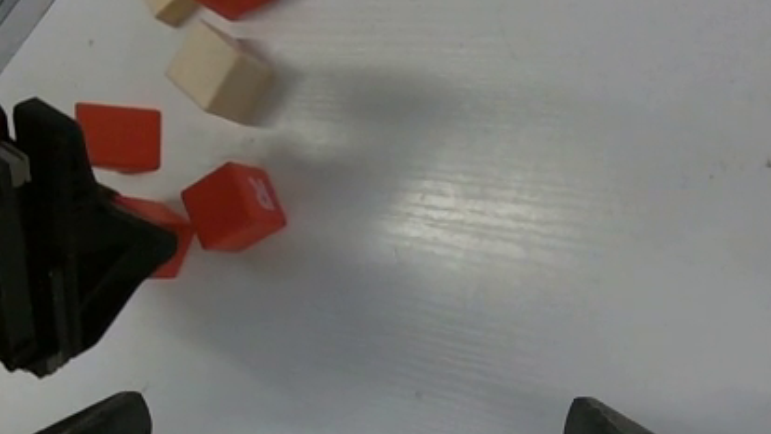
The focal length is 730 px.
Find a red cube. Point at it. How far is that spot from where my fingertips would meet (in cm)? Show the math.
Where the fingertips would meet: at (352, 413), depth ≈ 14.9 cm
Red cube: at (235, 207), depth ≈ 31.1 cm
Forward = object depth - fingertip depth = 31.1 - 14.9 = 16.2 cm
Right of the fingertips ≈ -5.6 cm
Down from the fingertips ≈ -6.6 cm
Straight-line distance = √(forward² + right² + down²) = √(16.2² + (-5.6)² + (-6.6)²) = 18.4 cm
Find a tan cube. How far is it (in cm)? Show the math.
Pixel: (213, 71)
Edge pixels: (178, 51), (261, 98)
Apparent size = √((261 - 178)² + (98 - 51)²) = 95 px
Physical size ≈ 4.0 cm
Distance from the camera = focal length × physical size / apparent size = 730 × 4.0 / 95 = 30.7 cm
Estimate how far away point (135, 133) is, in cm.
35.2
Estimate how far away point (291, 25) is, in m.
0.329
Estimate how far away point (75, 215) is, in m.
0.241
